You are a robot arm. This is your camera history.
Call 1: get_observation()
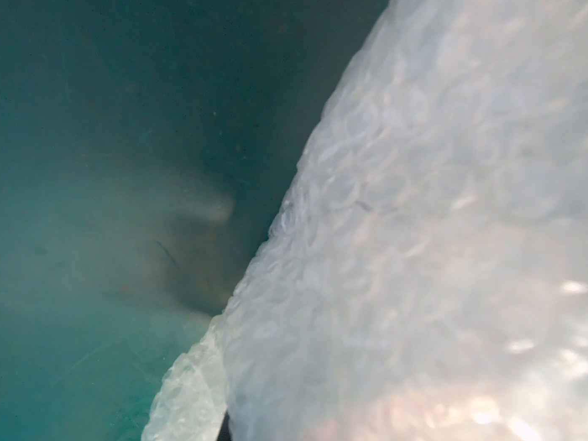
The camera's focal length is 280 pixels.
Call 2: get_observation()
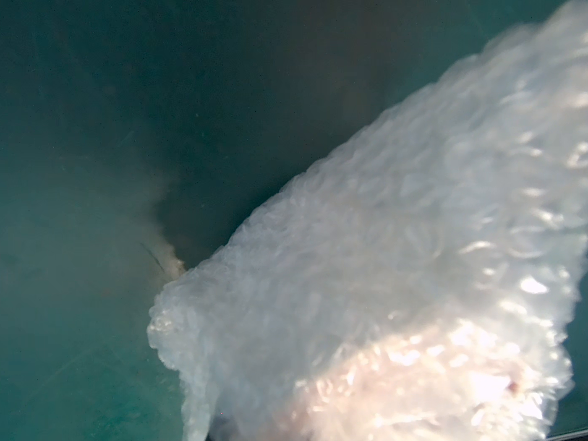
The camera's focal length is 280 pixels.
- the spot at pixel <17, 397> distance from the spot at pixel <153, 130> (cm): 17.2
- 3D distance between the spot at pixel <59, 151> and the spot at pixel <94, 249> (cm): 4.3
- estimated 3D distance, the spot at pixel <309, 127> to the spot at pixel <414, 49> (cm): 4.9
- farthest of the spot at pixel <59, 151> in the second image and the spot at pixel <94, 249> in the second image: spot at pixel <94, 249> in the second image
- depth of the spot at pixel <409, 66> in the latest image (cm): 12.0
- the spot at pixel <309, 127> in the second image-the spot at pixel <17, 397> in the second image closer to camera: spot at pixel <309, 127> in the second image
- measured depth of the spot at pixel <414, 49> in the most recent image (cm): 11.8
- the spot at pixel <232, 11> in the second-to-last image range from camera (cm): 9.0
